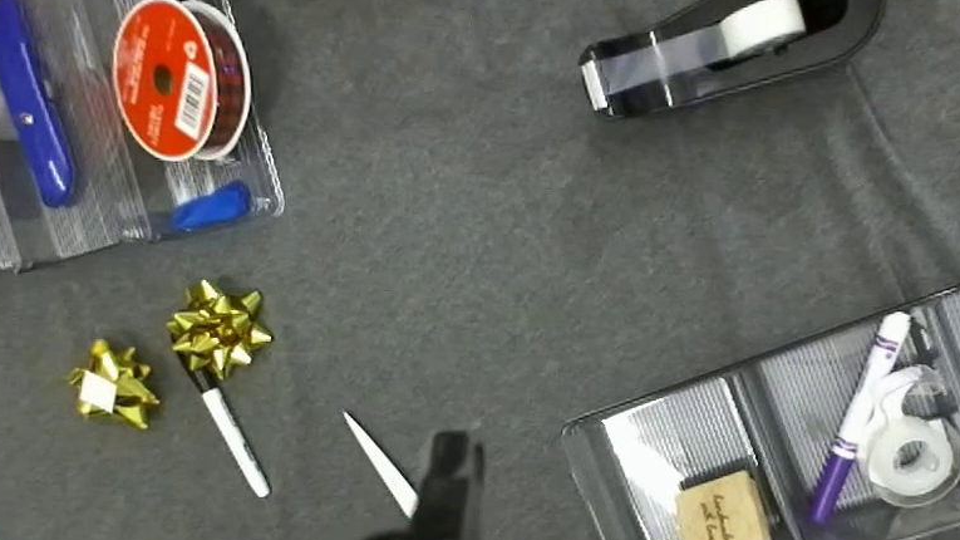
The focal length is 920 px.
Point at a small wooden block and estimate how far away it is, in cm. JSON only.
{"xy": [724, 524], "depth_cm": 56.5}
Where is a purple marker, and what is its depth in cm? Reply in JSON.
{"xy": [858, 422], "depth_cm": 56.6}
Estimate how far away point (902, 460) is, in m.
0.569
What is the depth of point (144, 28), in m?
0.586
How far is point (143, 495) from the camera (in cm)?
70.8
